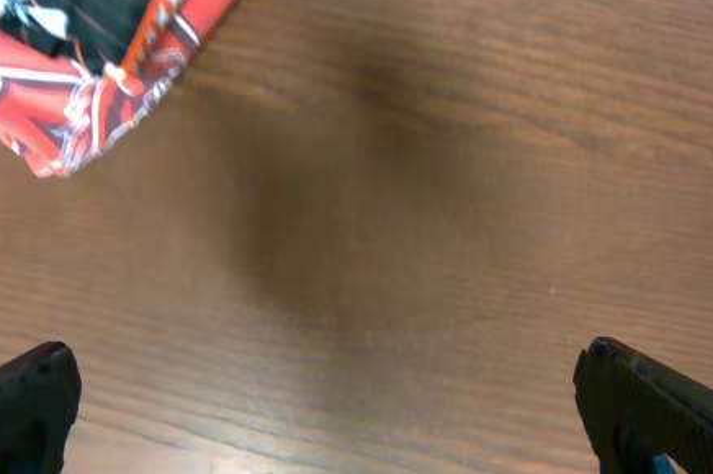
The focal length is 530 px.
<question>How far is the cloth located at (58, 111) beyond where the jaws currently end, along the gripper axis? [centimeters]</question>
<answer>18.8</answer>
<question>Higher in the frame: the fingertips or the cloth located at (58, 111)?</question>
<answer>the cloth located at (58, 111)</answer>
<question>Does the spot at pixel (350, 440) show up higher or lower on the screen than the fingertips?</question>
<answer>lower</answer>
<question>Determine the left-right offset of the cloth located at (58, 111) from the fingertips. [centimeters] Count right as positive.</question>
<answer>-13.9</answer>
